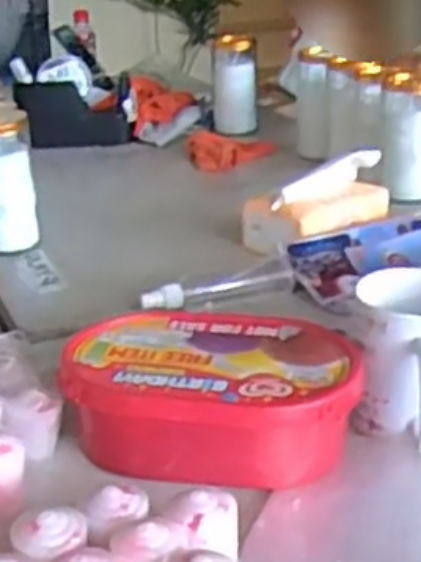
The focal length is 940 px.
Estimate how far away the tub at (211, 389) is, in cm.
62.4
